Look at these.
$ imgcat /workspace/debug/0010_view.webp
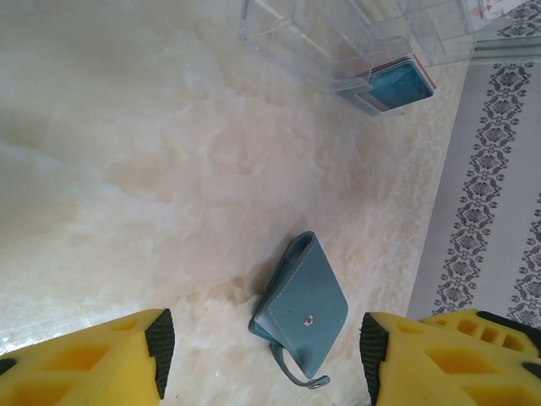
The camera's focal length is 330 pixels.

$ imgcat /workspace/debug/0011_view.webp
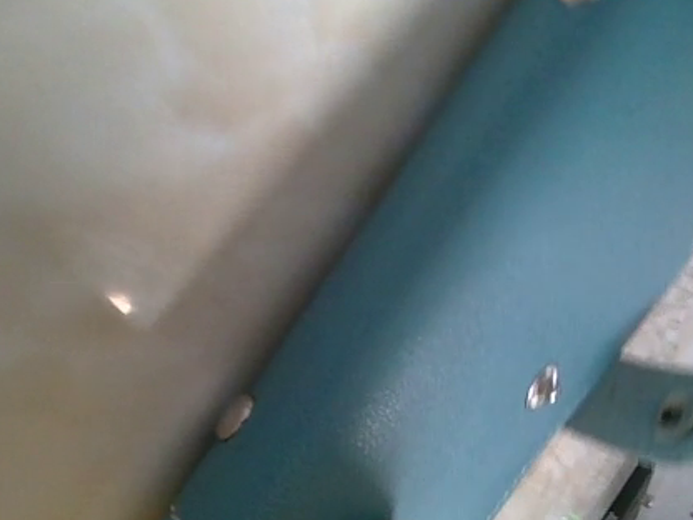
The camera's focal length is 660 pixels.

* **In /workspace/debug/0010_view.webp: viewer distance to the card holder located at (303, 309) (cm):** 24.4
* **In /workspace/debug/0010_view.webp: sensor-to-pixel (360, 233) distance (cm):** 36.8
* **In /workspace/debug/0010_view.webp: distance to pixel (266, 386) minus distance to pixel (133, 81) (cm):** 13.9
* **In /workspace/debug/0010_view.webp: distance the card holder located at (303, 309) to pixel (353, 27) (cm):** 21.8
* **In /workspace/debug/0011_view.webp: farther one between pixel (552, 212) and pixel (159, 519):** pixel (552, 212)
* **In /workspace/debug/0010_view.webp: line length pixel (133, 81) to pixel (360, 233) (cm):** 29.6
